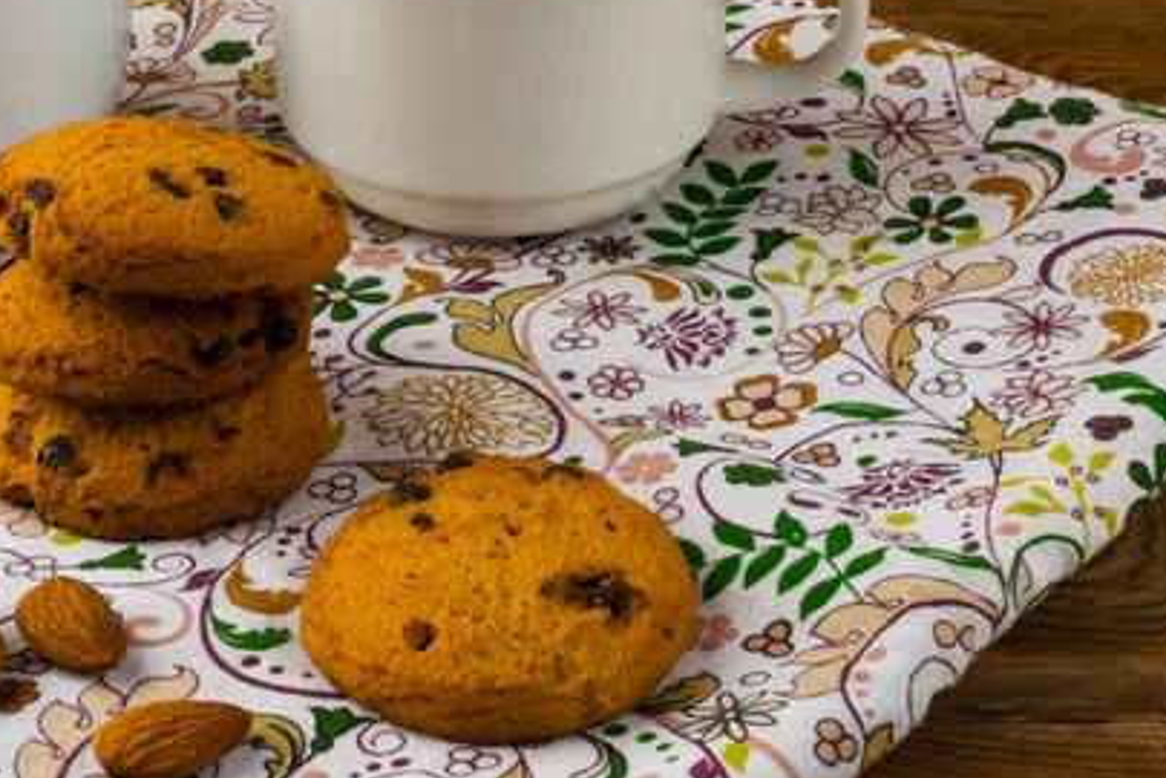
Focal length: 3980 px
The white teacup at (531,38) is how far from the camera? No need to be exact. Don't use digits.
Seventy-eight centimetres.
Depth estimate for the single cookie at (499,600), please. No need to be exact. Don't use digits.
Sixty-six centimetres.
Could you estimate how far the surface at (672,269) is from the camera? No need to be exact. Don't use digits.
Eighty centimetres.
what's the gap in depth from the almond at (168,739) to the surface at (669,214)
No need to be exact. Don't use digits.
Eighteen centimetres.
The surface at (744,459) is less than 96 centimetres from camera, true?
Yes.
Give an estimate of the distance between the single cookie at (499,600) and the almond at (168,739). No need to be exact. Don't use digits.
Six centimetres.
